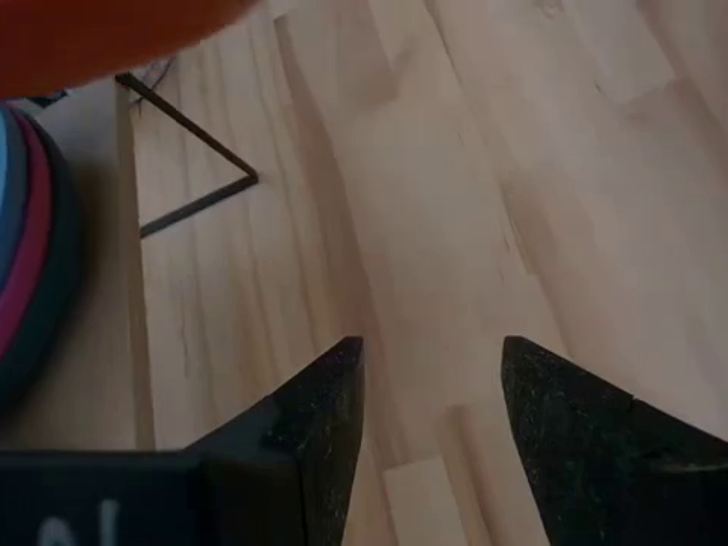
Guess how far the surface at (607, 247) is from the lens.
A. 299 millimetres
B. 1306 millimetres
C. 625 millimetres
A. 299 millimetres
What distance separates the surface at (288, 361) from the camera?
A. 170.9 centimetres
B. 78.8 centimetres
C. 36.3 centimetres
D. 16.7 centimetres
C. 36.3 centimetres
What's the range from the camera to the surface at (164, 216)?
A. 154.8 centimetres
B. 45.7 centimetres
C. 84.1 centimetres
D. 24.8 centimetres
B. 45.7 centimetres
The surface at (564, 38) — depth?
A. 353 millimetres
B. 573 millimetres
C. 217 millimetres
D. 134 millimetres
A. 353 millimetres
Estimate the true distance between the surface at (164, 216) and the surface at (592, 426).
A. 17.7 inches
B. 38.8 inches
A. 17.7 inches
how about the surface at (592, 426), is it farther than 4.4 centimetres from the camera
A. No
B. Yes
B. Yes
